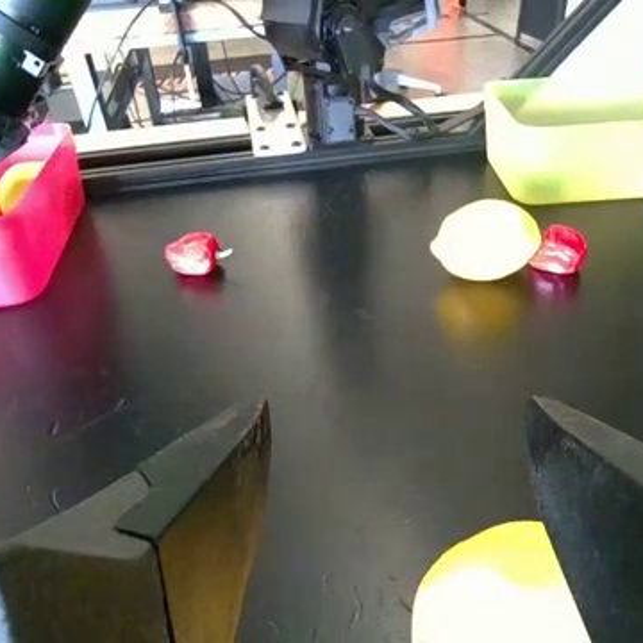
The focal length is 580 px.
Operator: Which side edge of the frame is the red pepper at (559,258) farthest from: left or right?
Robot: Left.
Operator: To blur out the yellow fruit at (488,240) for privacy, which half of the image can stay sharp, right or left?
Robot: Left.
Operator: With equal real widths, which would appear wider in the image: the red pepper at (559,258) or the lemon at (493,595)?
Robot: The lemon.
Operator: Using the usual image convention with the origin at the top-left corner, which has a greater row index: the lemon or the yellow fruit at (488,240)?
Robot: The lemon.
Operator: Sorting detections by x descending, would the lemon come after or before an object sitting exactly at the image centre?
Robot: Before.
